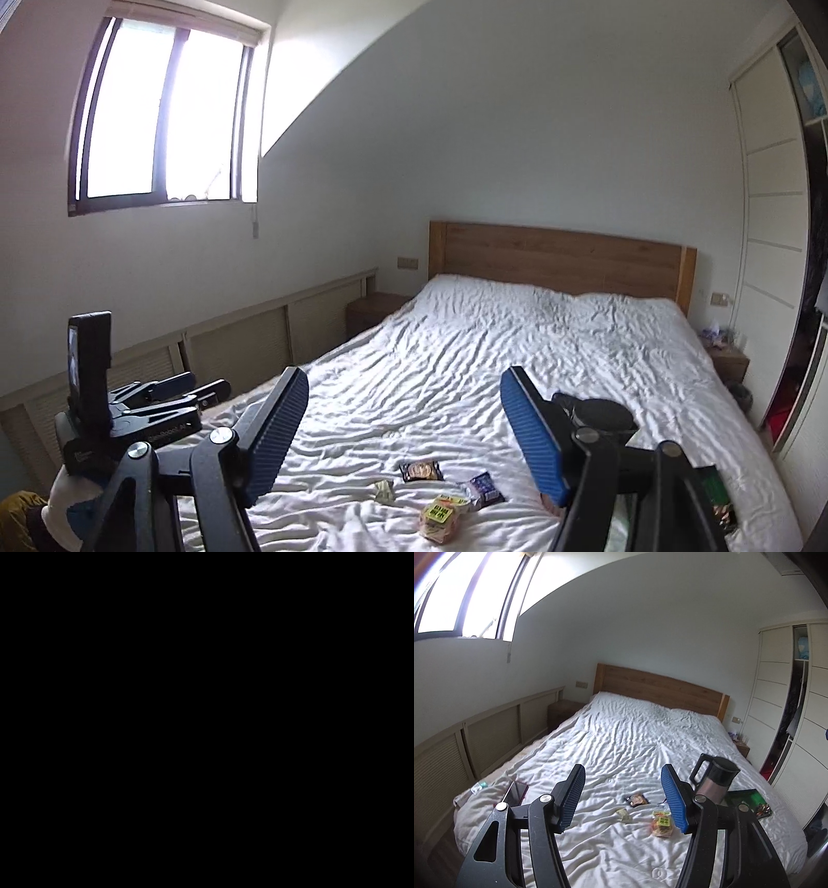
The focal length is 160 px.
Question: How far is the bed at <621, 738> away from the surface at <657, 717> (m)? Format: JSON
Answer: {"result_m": 0.68}

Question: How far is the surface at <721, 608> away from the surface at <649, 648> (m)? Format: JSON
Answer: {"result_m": 1.35}

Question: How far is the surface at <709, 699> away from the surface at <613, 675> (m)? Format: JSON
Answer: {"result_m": 1.32}

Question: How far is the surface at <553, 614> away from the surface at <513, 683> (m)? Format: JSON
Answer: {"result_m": 0.89}

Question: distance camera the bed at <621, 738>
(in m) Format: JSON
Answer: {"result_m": 1.08}

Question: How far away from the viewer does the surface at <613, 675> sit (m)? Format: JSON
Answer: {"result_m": 1.95}

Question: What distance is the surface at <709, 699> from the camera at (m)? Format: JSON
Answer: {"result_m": 1.88}

